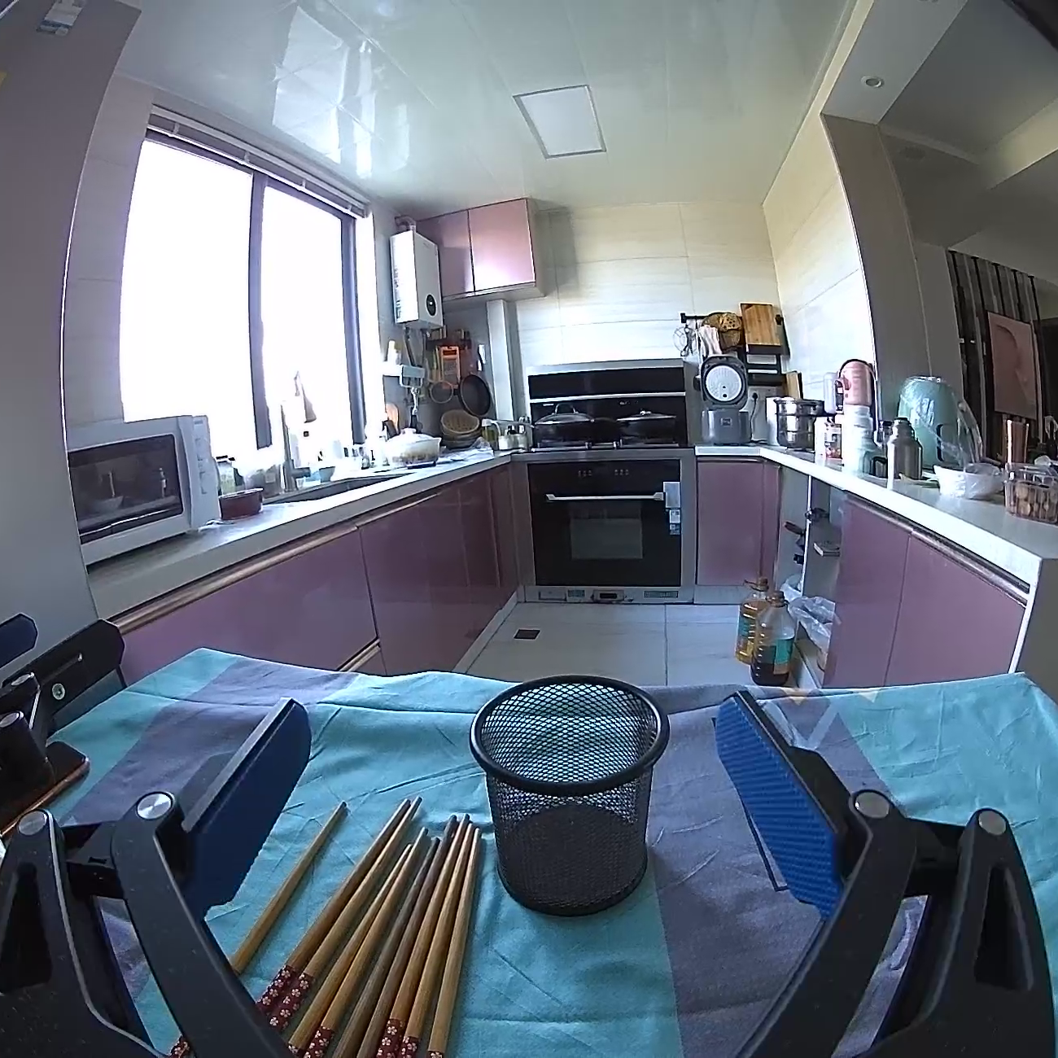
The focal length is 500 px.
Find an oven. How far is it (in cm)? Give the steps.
Position in the image: (613, 519)
Edge pixels: (530, 527), (694, 525)
Apparent size = √((694 − 530)² + (527 − 525)²) = 164 px
True size ≈ 79.8 cm
Depth = focal length × true size ÷ apparent size = 500 × 79.8 ÷ 164 = 243.3 cm
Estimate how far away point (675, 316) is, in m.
2.443
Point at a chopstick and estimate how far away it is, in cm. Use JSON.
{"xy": [468, 902], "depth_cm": 20.6}
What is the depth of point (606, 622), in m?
2.259
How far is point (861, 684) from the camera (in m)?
0.966
